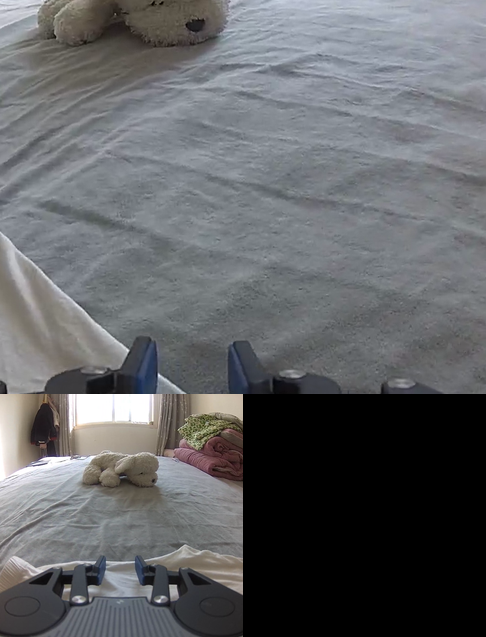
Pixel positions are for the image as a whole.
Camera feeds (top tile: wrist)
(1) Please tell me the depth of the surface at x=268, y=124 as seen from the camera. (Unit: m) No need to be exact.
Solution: 0.35 meters
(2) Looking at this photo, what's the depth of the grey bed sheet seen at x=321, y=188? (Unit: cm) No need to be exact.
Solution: 28 centimeters
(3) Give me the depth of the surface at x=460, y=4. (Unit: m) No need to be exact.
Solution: 0.71 meters
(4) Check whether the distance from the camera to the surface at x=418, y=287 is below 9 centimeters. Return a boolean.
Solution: False
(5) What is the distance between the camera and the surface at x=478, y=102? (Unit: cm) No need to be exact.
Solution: 38 centimeters
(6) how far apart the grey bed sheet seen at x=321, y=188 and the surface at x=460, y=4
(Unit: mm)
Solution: 615 millimeters
